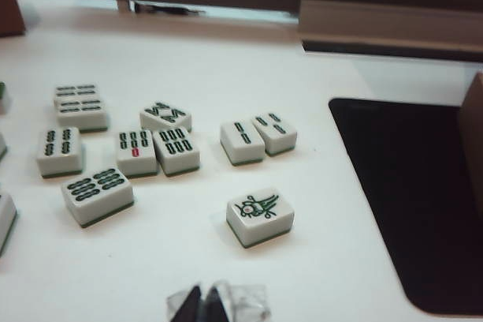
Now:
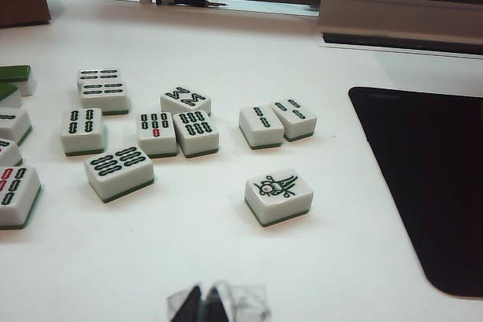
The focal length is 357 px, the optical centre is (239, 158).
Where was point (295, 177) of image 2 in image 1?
[276, 196]
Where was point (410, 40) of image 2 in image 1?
[388, 47]
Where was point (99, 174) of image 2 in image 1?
[77, 199]
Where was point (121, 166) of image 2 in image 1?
[99, 190]
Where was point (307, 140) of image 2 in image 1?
[288, 154]
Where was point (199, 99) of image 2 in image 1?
[179, 115]
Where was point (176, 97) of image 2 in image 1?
[156, 114]
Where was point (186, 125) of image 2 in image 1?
[166, 143]
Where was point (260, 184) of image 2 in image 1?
[241, 205]
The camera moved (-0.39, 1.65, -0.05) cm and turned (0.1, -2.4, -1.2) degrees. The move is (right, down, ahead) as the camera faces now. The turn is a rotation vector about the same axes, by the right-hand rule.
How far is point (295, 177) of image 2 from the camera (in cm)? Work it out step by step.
Same point in image 1: (276, 196)
Lens distortion: small
Without the rotation = (276, 196) rotated by (-0.1, 2.4, 1.2) degrees = (290, 198)
Shift in y = 198 - 177 = 21 px
Pixels from centre = 198 - 158 = 40 px
Depth = (focal length · move down - pixels from centre · move ahead) / shift = (357 · 1.65 - 40 · (-0.05)) / 21 = (589.05 - (-2)) / 21 = 591.05 / 21 = 28.1 cm
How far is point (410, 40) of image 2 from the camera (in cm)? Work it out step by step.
Same point in image 1: (388, 47)
Lens distortion: small
Without the rotation = (388, 47) rotated by (-0.1, 2.4, 1.2) degrees = (408, 49)
Shift in y = 49 - 40 = 9 px, too small to triangulate
Depth ≈ 62.8 cm
